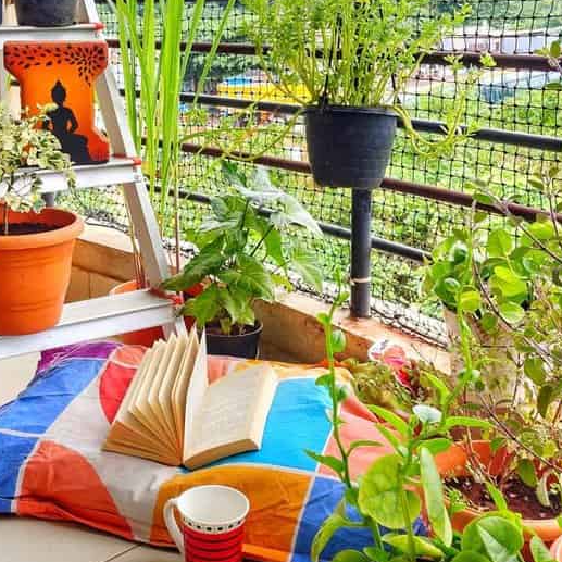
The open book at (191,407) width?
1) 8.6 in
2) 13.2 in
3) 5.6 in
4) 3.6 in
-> 1
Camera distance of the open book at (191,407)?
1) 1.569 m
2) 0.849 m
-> 1
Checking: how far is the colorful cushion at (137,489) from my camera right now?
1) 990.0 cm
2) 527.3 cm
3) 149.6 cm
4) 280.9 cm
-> 3
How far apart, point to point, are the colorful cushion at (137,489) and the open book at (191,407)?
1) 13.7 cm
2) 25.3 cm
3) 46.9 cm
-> 1
